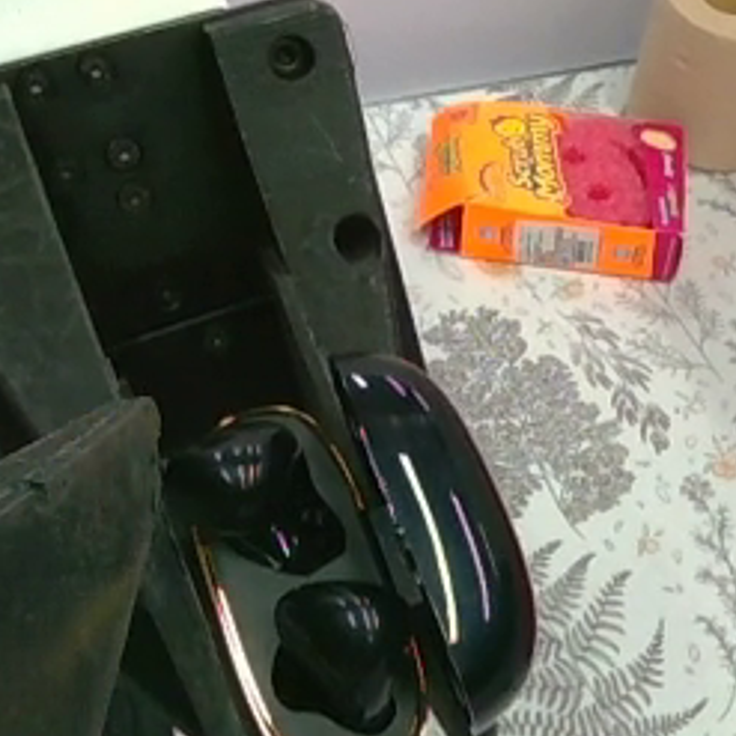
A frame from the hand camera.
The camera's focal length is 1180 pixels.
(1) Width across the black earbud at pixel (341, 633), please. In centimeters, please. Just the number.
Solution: 1.5
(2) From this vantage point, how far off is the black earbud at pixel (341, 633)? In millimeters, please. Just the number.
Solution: 149
